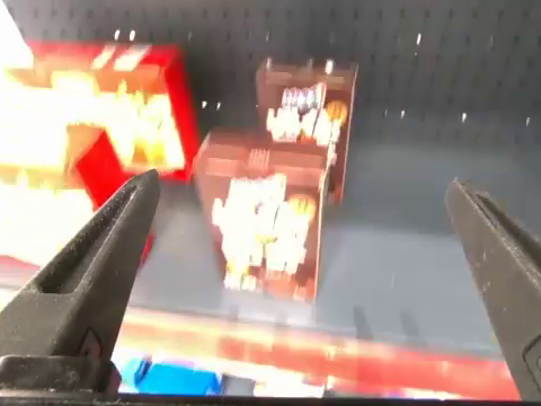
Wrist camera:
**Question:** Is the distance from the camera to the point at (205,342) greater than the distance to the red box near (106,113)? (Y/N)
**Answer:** N

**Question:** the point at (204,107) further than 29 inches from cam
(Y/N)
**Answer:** N

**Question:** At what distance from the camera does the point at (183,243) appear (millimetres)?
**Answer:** Roughly 403 millimetres.

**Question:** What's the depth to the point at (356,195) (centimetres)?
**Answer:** It's roughly 43.7 centimetres from the lens.

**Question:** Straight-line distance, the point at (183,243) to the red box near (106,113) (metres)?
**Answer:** About 0.175 metres, straight-line.

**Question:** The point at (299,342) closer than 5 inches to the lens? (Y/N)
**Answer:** N

